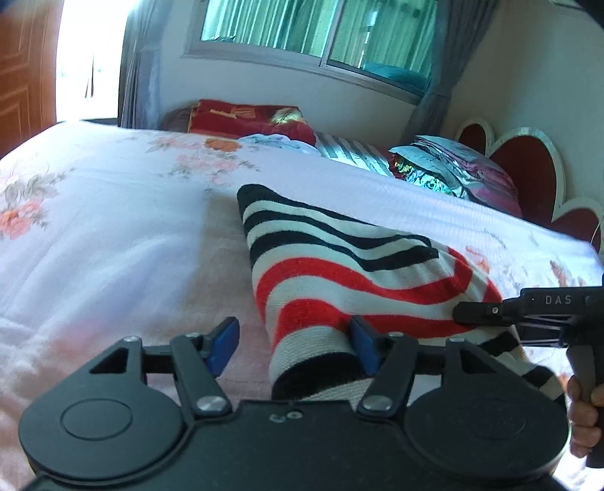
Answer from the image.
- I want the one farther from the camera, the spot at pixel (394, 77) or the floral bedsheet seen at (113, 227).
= spot at pixel (394, 77)
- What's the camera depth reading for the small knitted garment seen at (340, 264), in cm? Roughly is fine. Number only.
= 19
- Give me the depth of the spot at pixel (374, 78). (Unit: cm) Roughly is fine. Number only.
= 153
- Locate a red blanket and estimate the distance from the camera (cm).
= (249, 121), 125 cm
